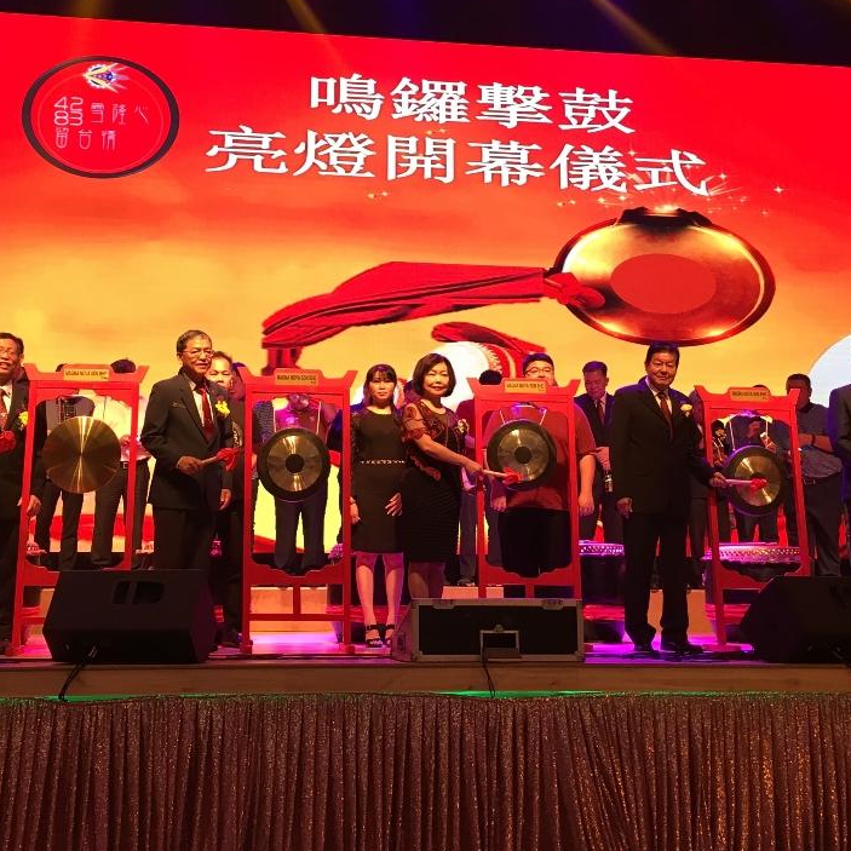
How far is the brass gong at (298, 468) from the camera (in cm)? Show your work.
Opposite edges: (293, 427), (293, 501)
Physical size ≈ 29.4 cm
Apparent size = 501 − 427 = 74 px
Focal length ≈ 1210 px
Distance = focal length × physical size ÷ apparent size = 1210 × 29.4 ÷ 74 = 480.7 cm
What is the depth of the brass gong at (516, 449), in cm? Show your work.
Opposite edges: (485, 453), (556, 453)
Physical size ≈ 29.5 cm
Apparent size = 556 − 485 = 71 px
Distance = focal length × physical size ÷ apparent size = 1210 × 29.5 ÷ 71 = 502.7 cm
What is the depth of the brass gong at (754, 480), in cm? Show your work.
Opposite edges: (754, 444), (754, 515)
Physical size ≈ 29.0 cm
Apparent size = 515 − 444 = 71 px
Distance = focal length × physical size ÷ apparent size = 1210 × 29.0 ÷ 71 = 494.2 cm
